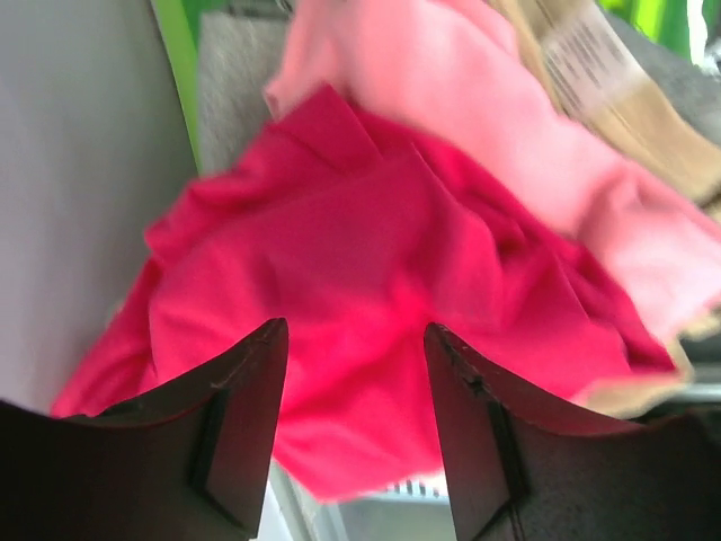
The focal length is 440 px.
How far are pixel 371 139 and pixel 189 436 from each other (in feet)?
0.371

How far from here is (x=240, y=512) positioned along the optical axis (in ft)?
0.305

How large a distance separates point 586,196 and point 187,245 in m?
0.145

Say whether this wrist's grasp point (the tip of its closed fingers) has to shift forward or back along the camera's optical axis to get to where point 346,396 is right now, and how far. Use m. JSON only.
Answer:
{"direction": "forward", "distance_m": 0.036}

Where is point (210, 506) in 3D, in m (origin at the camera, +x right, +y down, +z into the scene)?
(-0.026, 0.040, 0.074)

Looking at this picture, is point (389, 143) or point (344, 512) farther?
point (344, 512)

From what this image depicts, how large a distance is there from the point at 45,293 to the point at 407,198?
0.518 ft

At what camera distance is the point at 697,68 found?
15.7 cm

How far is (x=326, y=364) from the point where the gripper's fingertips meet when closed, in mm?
35

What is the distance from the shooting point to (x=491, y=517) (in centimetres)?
7.6

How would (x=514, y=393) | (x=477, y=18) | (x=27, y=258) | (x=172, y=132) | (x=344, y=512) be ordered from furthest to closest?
(x=344, y=512) > (x=172, y=132) > (x=27, y=258) > (x=477, y=18) > (x=514, y=393)

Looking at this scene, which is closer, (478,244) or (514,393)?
(514,393)

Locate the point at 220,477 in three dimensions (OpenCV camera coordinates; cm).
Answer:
(-2.6, 3.7, 7.9)

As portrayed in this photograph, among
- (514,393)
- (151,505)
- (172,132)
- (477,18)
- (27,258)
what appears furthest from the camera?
(172,132)

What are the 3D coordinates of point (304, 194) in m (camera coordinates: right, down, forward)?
(-0.020, -0.027, 0.150)

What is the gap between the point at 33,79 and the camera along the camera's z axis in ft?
0.588

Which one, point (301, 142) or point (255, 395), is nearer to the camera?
point (255, 395)

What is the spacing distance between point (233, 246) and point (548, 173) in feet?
0.373

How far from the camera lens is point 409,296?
6.22 inches

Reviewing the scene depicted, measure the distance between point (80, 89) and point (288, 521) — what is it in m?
0.389

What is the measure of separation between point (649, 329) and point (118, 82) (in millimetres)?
267

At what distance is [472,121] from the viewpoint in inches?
5.92

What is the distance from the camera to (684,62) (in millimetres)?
157

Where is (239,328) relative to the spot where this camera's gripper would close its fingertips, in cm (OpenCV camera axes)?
(-4.3, 0.0, 1.0)

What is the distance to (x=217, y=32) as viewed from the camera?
0.180 metres

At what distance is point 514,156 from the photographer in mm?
154

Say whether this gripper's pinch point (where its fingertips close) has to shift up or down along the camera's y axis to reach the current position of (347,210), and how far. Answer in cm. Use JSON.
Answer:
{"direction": "up", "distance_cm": 4.1}
